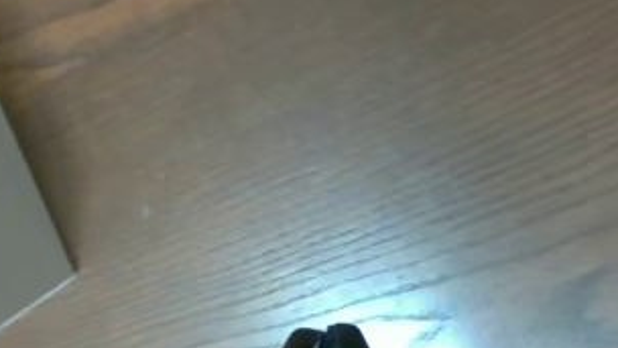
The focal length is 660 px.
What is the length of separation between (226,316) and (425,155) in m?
0.13

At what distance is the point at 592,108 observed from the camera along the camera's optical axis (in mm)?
279

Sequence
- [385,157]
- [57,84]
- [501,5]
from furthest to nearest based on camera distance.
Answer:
1. [57,84]
2. [385,157]
3. [501,5]

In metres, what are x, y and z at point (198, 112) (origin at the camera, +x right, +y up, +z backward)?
(-0.052, 0.029, -0.313)

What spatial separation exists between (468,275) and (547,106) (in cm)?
8.4

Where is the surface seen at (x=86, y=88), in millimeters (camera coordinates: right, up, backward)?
(-108, 42, -322)

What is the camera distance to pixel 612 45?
0.891ft

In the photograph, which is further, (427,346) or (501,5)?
(427,346)

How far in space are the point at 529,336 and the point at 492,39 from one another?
0.14m

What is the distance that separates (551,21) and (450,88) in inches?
2.01

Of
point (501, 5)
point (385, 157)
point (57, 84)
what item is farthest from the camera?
point (57, 84)

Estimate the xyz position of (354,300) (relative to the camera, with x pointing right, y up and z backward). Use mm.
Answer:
(22, -59, -318)

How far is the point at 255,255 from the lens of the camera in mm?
323

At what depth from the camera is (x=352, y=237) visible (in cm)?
31.1

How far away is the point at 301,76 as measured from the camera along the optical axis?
0.985ft

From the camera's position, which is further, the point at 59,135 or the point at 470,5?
the point at 59,135

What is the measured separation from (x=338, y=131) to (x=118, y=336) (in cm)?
15.8

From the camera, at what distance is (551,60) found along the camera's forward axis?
0.912 ft

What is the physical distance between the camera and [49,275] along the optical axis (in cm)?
33.0

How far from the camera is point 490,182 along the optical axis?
0.964ft

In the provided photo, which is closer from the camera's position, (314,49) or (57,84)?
(314,49)

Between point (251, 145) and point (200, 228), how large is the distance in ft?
0.16

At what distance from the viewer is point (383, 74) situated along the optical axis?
11.53 inches
